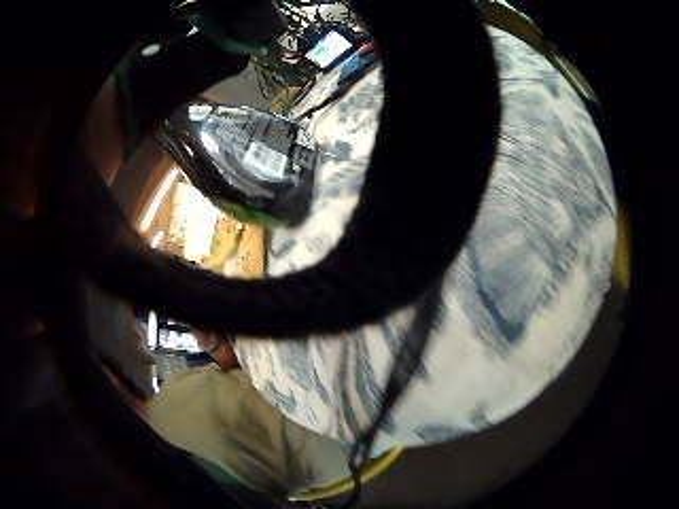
Query: Does the spot at column 378, row 380 appear closer to the camera than the spot at column 321, row 232 in this picture? (Y/N)
Result: Y
Query: i need the depth for the spot at column 285, row 244
(in cm)
Result: Roughly 14.6 centimetres from the viewpoint.
Query: How far is the spot at column 340, row 151 from where the picture was taken in cm?
Result: The spot at column 340, row 151 sits about 11.9 centimetres away.
Query: Depth of the spot at column 315, row 168 from the viewer in cm?
Result: Somewhere near 14.1 centimetres.
Query: How far does the camera sit from the spot at column 291, row 367 in cm?
Result: About 10.6 centimetres.
Query: Checking: how far is the spot at column 310, row 238 from the spot at column 340, row 151 in cm?
Result: ~7.5 centimetres
